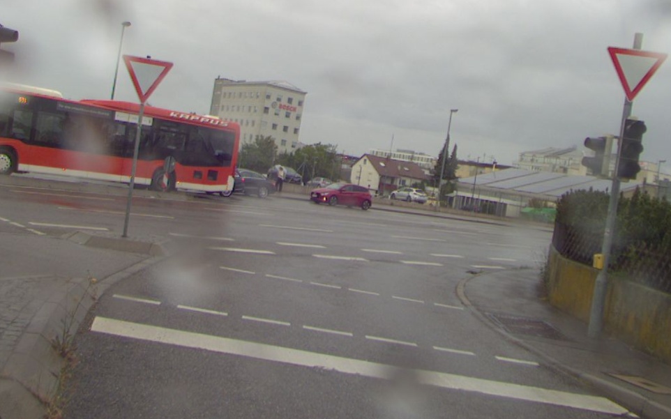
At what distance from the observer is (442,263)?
745 inches

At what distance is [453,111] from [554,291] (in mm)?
42418

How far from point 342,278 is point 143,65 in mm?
4933

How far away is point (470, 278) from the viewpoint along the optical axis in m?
16.2

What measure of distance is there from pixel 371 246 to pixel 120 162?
10585 mm

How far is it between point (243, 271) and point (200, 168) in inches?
673

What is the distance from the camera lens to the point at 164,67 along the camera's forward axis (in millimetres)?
11133

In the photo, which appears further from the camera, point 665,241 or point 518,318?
point 518,318

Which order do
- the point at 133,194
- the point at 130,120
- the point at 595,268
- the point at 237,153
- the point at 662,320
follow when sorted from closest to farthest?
the point at 662,320 < the point at 595,268 < the point at 133,194 < the point at 130,120 < the point at 237,153

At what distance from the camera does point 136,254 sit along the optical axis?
34.8 ft

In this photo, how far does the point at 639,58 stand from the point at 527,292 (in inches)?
253

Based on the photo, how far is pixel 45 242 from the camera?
408 inches

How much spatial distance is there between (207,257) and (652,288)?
6874 mm

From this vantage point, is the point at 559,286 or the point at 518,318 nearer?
the point at 518,318

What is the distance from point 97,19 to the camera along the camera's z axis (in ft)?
35.0

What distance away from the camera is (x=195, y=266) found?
10419 mm

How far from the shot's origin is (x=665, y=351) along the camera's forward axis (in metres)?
9.07

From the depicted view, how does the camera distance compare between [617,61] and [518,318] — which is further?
[518,318]

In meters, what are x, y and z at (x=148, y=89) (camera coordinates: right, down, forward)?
(-3.07, -1.90, 11.09)

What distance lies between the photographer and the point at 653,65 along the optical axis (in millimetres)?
9814

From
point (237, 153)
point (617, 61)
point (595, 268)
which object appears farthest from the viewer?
point (237, 153)

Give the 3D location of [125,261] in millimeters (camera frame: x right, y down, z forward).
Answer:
(-3054, 715, 9960)

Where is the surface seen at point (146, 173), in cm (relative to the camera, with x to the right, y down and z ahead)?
(-691, -125, 2480)
